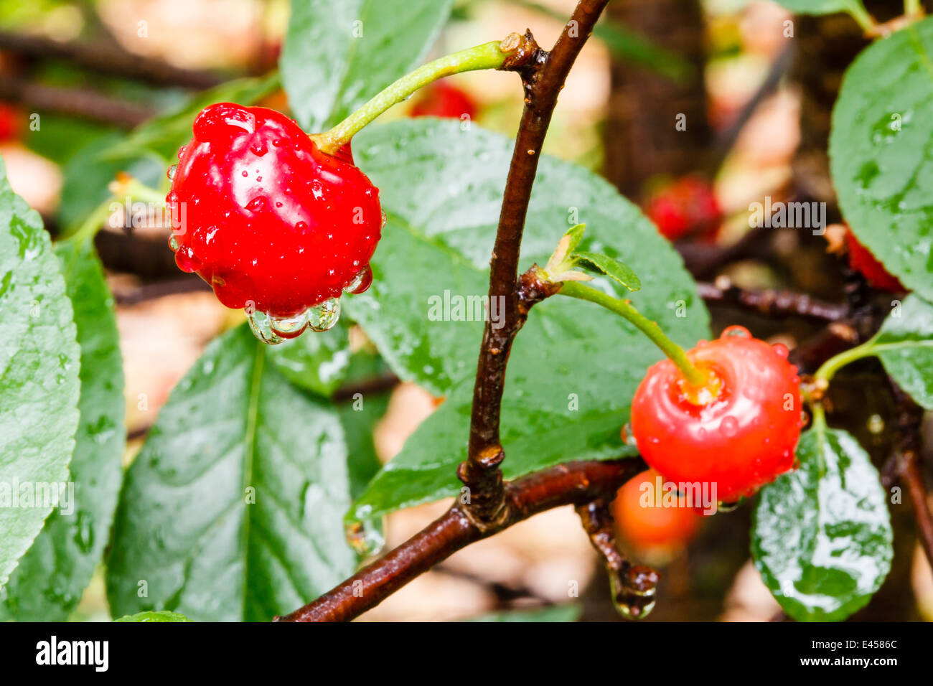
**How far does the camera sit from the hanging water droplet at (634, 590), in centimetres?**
9.8 cm

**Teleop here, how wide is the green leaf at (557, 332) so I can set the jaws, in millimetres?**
25 mm

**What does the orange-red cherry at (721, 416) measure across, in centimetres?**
1.2 cm

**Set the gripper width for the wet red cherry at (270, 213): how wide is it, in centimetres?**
1.4 cm

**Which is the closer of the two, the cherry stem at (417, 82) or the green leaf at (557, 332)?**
the cherry stem

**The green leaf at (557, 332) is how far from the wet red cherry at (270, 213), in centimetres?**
3.5 cm

